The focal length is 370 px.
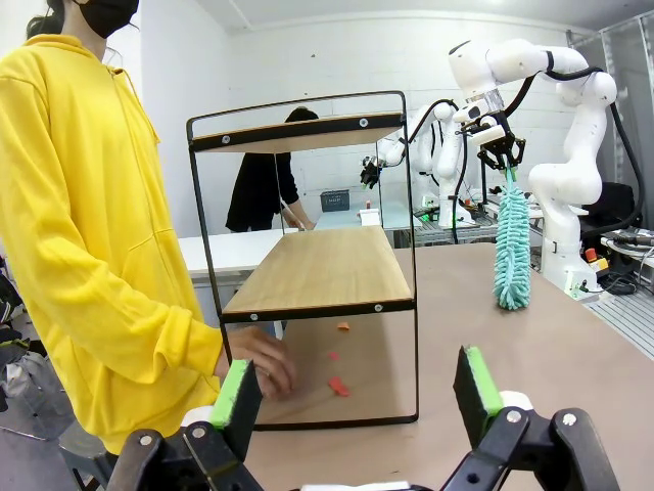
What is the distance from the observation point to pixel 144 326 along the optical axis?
37.2cm

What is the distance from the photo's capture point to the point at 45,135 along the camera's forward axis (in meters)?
0.324

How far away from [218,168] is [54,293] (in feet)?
9.221

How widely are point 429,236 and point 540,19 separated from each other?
10.765 ft

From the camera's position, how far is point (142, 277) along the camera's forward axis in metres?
0.497

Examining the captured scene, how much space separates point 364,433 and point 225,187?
296.7cm

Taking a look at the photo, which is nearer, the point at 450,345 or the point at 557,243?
the point at 450,345

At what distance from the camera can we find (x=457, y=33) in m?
3.264

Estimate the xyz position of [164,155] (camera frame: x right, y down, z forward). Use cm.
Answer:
(-97.2, -56.5, 201.1)

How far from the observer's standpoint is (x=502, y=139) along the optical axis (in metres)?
0.772

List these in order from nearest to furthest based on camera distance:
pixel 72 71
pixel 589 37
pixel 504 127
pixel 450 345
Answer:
pixel 72 71 < pixel 450 345 < pixel 504 127 < pixel 589 37

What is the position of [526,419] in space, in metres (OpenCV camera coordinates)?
(0.061, 0.051, 0.093)

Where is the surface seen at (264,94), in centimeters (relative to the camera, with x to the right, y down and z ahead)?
(-63.8, -157.7, 347.8)

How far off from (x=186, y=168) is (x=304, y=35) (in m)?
2.047

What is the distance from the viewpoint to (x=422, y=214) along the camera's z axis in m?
2.481

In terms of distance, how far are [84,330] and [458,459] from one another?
428 millimetres

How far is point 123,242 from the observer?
46.8 centimetres

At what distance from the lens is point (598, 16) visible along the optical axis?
260.5 cm

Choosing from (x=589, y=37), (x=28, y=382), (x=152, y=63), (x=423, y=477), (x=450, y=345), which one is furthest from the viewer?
(x=589, y=37)

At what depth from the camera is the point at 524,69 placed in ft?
2.211

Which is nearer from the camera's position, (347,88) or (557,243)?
(557,243)

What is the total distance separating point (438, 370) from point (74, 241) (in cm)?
50.9

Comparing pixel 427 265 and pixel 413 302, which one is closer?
pixel 413 302
